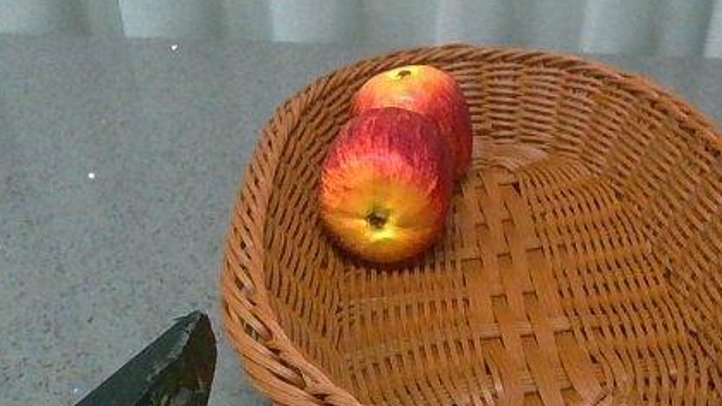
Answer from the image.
pre-approach end effector alignment for the apple basket at (x=564, y=379)	46 mm right and 140 mm down.
fingertip approach distance the apple basket at (x=564, y=379)	122 mm.
